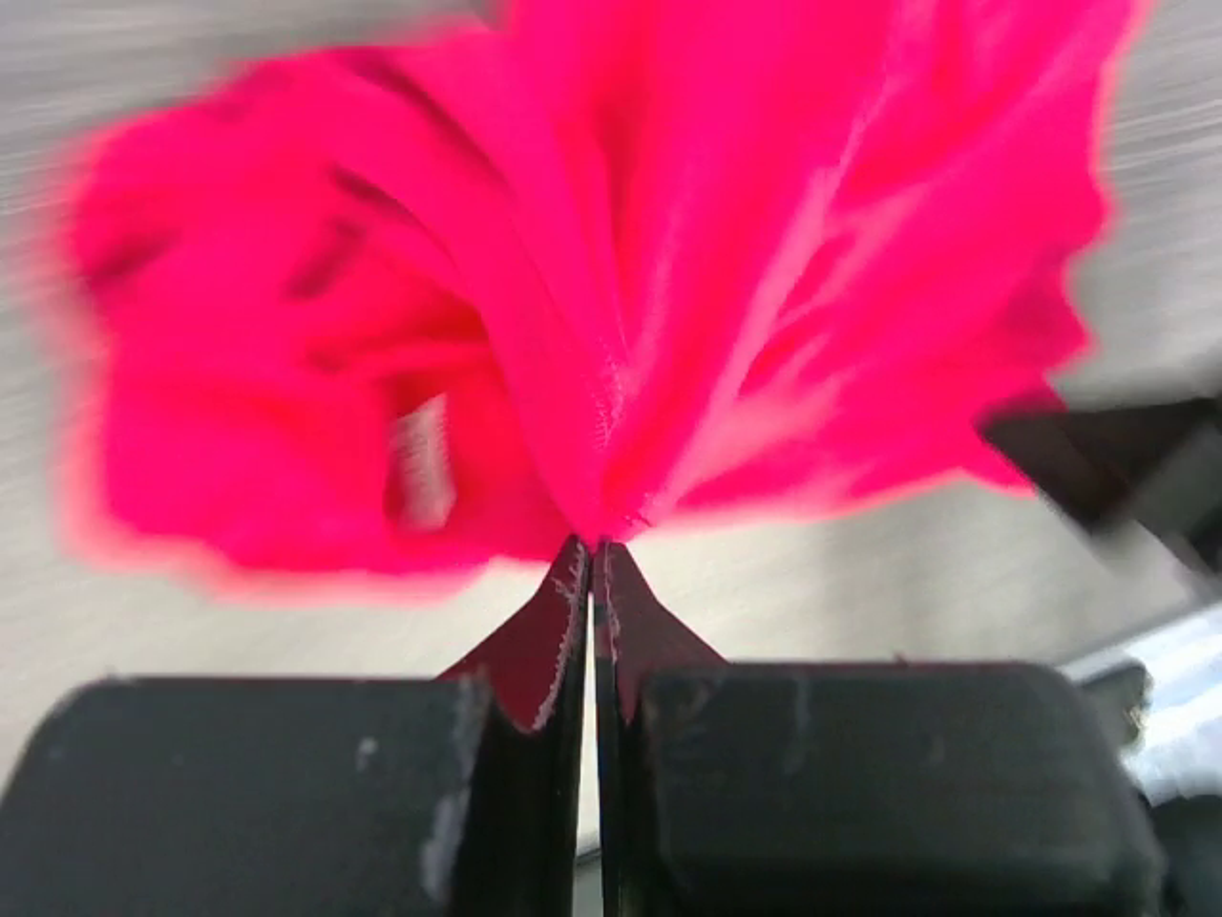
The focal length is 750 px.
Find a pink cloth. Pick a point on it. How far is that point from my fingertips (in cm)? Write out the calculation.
Where the fingertips would meet: pixel (595, 554), depth ≈ 14.9 cm
Pink cloth: pixel (451, 297), depth ≈ 26.8 cm
Ahead = object depth - fingertip depth = 26.8 - 14.9 = 11.9 cm
Right of the fingertips ≈ -5.4 cm
Down from the fingertips ≈ -7.7 cm
Straight-line distance = sqrt(ahead^2 + right^2 + down^2) = sqrt(11.9^2 + (-5.4)^2 + (-7.7)^2) = 15.2 cm
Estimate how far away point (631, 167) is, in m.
0.26
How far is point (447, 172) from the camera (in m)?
0.25
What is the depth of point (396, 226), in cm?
25.7
